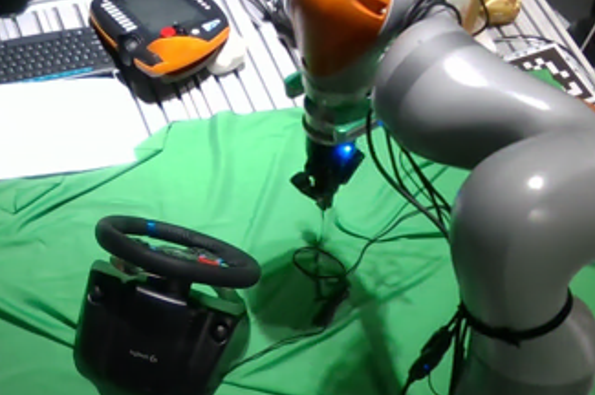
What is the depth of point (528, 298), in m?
0.79
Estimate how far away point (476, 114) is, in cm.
85.6
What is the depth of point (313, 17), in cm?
100.6
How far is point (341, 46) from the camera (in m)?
1.02
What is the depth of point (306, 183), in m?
1.25
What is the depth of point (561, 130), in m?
0.80
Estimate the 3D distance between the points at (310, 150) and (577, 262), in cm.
53.0
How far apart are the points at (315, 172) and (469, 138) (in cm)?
39.5
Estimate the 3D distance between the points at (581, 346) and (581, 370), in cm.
2.9
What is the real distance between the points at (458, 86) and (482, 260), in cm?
20.1
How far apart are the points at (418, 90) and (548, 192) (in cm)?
20.2
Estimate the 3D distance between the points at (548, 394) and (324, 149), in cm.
49.7
